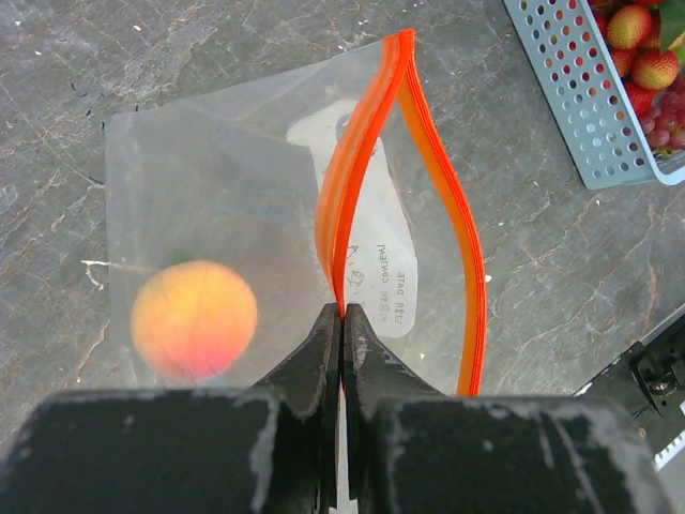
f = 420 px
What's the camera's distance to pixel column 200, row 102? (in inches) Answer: 13.1
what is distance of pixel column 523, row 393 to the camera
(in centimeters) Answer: 40.1
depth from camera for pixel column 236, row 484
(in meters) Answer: 0.029
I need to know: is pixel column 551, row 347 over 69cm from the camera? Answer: no
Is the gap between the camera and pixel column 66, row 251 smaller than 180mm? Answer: no
